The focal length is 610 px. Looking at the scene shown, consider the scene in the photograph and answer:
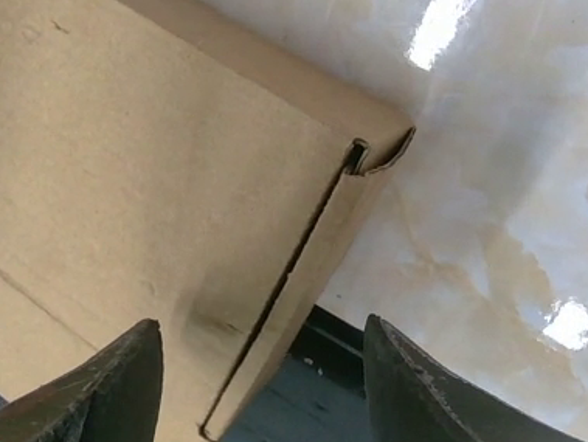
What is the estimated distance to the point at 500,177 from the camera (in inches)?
6.50

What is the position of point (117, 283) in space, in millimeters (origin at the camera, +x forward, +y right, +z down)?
(158, -46, 16)

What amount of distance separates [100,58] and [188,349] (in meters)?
0.07

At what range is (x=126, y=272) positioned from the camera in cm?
15.6

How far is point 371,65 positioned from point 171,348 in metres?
0.09

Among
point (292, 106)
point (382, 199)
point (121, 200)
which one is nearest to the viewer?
point (292, 106)

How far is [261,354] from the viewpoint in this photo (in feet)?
0.48

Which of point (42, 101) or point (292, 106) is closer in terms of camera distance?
point (292, 106)

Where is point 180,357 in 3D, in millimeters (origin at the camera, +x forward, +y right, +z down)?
(156, -29, 36)

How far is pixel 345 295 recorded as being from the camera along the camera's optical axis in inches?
7.67

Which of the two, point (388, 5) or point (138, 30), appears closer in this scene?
point (138, 30)

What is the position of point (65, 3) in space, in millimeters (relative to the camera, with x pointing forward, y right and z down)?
(141, -53, -50)

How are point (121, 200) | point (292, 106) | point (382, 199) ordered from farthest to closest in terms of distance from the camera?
point (382, 199)
point (121, 200)
point (292, 106)

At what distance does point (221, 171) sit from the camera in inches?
5.35

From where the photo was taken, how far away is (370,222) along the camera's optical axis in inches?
7.24

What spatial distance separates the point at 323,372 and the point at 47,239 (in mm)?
100

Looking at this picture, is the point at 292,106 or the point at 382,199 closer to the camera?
the point at 292,106

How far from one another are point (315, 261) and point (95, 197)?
6.0 centimetres

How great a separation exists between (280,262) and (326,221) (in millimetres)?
15

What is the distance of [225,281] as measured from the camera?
0.470ft

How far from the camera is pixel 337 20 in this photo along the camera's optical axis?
0.17 metres

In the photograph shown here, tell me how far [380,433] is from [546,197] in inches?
3.13

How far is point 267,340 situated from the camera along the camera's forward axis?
0.14 m
